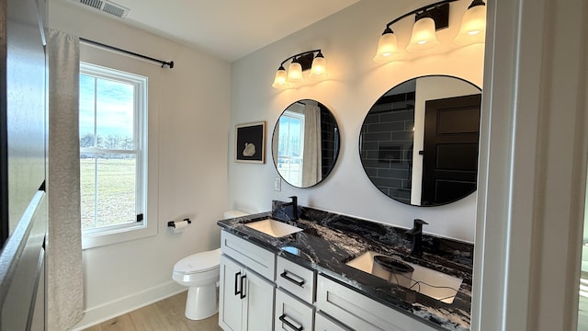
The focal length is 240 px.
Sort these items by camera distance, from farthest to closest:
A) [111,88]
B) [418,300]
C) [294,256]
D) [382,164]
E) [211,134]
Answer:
1. [211,134]
2. [111,88]
3. [382,164]
4. [294,256]
5. [418,300]

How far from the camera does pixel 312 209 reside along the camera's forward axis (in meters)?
1.88

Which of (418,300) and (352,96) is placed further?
(352,96)

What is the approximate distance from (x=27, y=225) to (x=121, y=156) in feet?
6.68

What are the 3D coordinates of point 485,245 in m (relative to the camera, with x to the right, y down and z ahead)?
(0.35, 0.15, 0.44)

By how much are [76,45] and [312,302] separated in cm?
231

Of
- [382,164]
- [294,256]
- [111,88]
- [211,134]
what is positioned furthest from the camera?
[211,134]

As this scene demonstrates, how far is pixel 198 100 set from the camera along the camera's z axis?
2.45 m

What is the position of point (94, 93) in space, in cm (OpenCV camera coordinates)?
(-161, -58, 191)

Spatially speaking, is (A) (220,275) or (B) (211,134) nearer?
(A) (220,275)

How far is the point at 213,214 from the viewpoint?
2633 mm

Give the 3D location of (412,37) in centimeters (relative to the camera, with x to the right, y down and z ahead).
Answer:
(63, -69, 127)

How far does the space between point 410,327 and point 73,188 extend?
222 centimetres

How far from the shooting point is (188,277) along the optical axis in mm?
1893

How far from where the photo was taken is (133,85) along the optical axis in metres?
2.12

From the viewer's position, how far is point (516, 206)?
1.29 ft

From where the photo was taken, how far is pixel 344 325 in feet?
3.36

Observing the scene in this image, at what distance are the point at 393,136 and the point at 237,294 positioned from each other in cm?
145

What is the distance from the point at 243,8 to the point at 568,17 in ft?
5.93

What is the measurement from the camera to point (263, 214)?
203 cm

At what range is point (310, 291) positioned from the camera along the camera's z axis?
116cm

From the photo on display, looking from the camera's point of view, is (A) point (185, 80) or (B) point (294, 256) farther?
(A) point (185, 80)

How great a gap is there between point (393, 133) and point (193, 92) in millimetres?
1956
